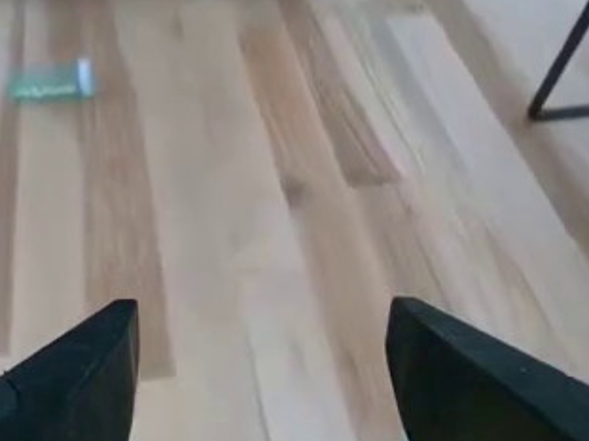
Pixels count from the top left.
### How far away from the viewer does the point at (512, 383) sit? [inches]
About 3.0 inches.

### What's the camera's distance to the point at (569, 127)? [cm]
The point at (569, 127) sits about 48.3 centimeters away.

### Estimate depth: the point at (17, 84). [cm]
It's 45.3 centimeters away.

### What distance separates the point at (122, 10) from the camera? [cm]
That's 52.2 centimeters.

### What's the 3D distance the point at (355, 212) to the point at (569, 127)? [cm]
It's about 18.8 centimeters.

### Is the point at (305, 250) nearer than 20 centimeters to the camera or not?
Nope

